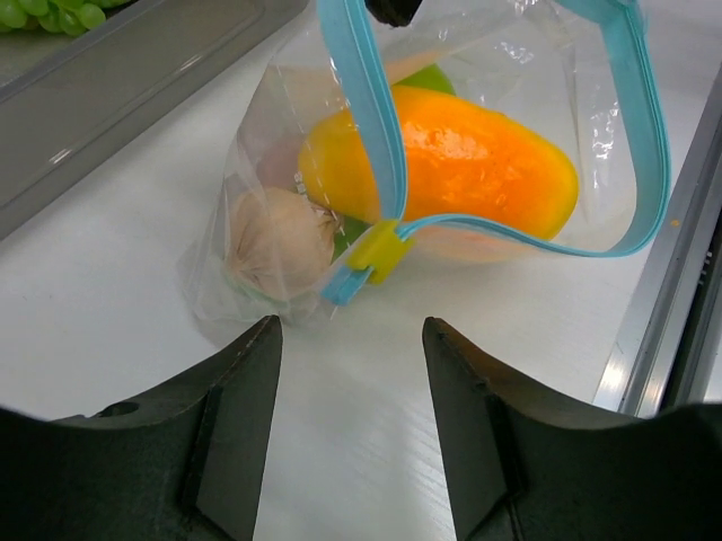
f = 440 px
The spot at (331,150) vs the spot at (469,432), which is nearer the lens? the spot at (469,432)
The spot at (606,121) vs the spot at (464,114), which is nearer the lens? the spot at (464,114)
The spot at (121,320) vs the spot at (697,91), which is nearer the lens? the spot at (121,320)
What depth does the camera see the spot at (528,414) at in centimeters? 7.3 cm
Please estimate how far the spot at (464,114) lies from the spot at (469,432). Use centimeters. 12.2 cm
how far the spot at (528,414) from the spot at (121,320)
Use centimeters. 22.7 cm
